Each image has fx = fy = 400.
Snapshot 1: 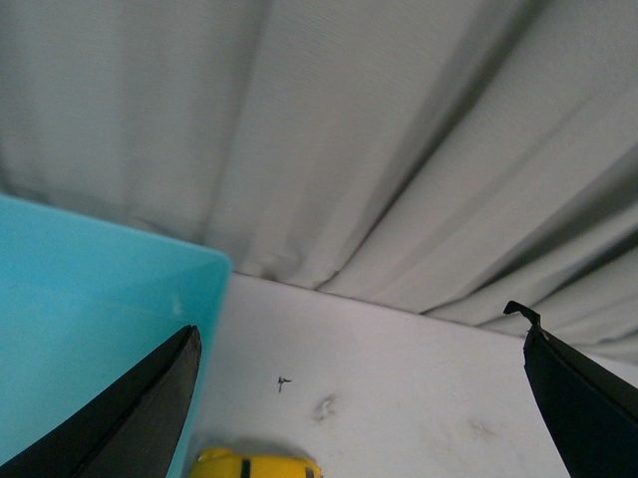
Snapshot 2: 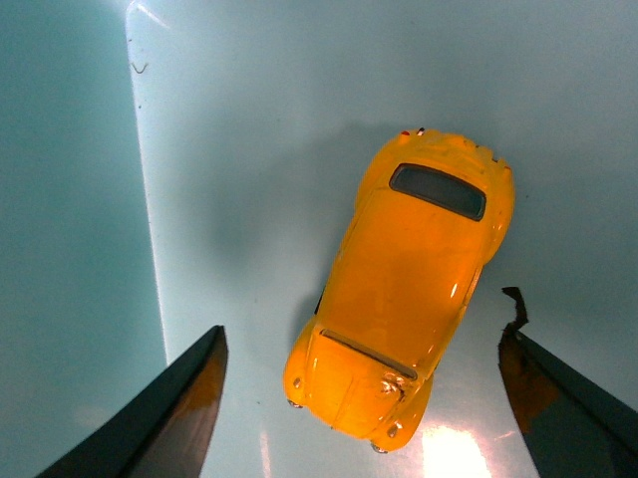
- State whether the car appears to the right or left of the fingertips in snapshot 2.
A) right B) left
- A) right
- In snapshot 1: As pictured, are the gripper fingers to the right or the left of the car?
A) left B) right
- B) right
